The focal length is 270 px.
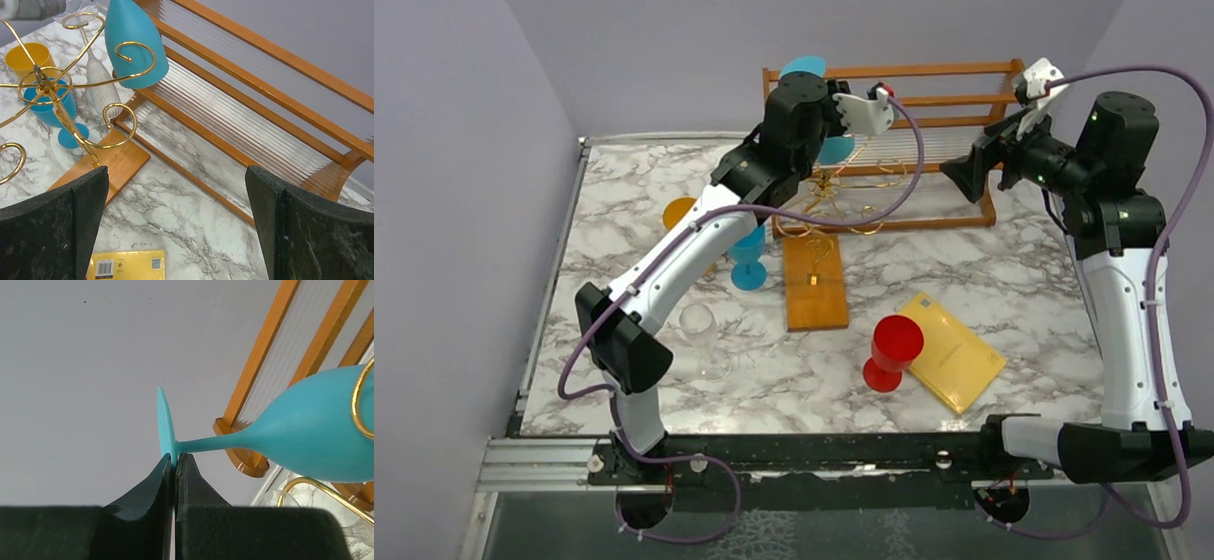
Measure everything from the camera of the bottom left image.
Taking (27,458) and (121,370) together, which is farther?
(27,458)

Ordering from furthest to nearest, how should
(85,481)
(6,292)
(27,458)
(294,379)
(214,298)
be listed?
(85,481)
(27,458)
(214,298)
(6,292)
(294,379)

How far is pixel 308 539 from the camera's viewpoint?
30 mm

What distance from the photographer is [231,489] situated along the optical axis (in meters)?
0.689

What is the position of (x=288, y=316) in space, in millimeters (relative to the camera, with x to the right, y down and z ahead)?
(109, -112, 284)

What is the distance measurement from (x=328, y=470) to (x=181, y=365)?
0.352m

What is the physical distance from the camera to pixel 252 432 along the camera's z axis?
161mm

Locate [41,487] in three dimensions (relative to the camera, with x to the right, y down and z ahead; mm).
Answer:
(-297, 138, 540)

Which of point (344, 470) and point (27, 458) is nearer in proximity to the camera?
point (344, 470)

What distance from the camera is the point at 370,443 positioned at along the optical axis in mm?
141

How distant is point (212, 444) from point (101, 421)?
1.241ft

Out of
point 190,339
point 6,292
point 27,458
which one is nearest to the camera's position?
point 6,292

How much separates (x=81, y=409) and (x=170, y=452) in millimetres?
372

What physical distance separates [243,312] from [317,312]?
18.8 cm

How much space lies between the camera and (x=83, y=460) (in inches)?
20.85

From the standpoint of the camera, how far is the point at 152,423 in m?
0.521

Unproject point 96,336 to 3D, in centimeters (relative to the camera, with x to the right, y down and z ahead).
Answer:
(-13.8, -12.8, 41.0)

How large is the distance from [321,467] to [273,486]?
1.826ft

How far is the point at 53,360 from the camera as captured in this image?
0.412 metres

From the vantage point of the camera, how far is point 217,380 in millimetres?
499

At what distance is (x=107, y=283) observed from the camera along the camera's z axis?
0.375 meters

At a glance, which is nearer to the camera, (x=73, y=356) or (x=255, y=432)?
(x=255, y=432)

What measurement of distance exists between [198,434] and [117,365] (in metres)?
0.220
